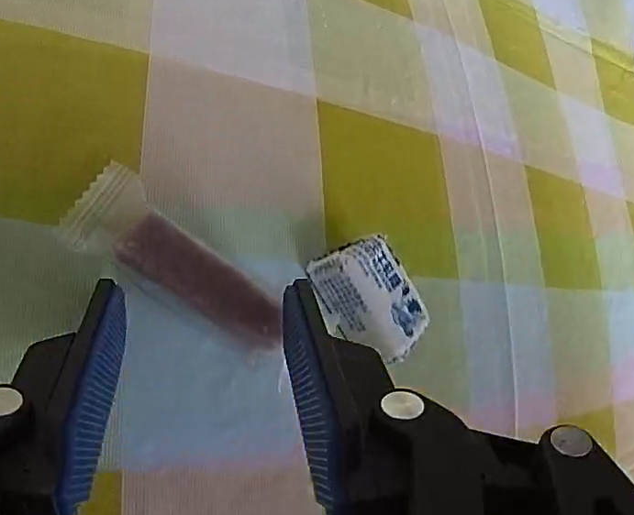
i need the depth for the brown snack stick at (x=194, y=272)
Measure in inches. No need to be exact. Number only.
5
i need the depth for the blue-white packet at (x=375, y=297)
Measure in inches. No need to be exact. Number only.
6
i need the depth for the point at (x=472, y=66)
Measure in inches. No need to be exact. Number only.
9
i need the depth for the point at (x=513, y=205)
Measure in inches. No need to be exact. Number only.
9
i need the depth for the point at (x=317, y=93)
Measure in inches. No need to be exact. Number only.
7
